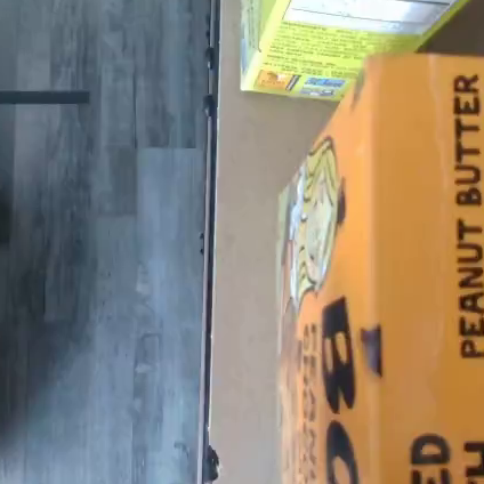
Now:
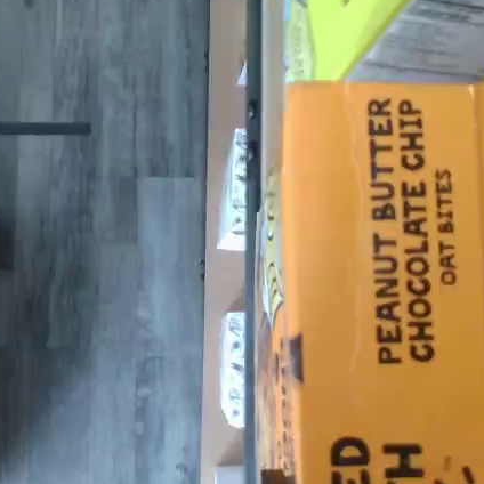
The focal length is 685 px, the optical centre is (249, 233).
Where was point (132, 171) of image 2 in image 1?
[132, 142]
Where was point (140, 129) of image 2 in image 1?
[140, 98]
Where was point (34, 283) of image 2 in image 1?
[31, 256]
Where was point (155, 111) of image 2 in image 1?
[156, 79]
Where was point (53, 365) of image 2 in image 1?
[50, 340]
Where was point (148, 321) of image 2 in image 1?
[148, 296]
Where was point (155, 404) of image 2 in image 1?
[154, 381]
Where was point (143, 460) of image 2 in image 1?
[141, 437]
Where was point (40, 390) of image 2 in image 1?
[37, 366]
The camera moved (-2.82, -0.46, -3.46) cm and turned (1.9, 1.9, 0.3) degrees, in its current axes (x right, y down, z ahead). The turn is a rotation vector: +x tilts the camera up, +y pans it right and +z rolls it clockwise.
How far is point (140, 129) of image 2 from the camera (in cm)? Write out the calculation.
Match in image 1: (140, 98)
Lens distortion: small
With the camera's turn undone = (140, 98) rotated by (-1.9, -1.9, -0.3) degrees = (117, 121)
Shift in x = 117 - 140 = -23 px
Pixels from centre = 117 - 249 = -132 px
Depth = (focal length * move right - pixels from centre * move ahead) / shift = (685 * (-2.82) - (-132) * (-3.46)) / (-23) = (-1931.7 - 456.72) / (-23) = -2388.42 / (-23) = 103.8 cm
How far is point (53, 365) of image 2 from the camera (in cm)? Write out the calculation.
Match in image 1: (50, 340)
Lens distortion: small
With the camera's turn undone = (50, 340) rotated by (-1.9, -1.9, -0.3) degrees = (25, 366)
Shift in x = 25 - 53 = -28 px
Pixels from centre = 25 - 249 = -224 px
Depth = (focal length * move right - pixels from centre * move ahead) / shift = (685 * (-2.82) - (-224) * (-3.46)) / (-28) = (-1931.7 - 775.04) / (-28) = -2706.74 / (-28) = 96.7 cm
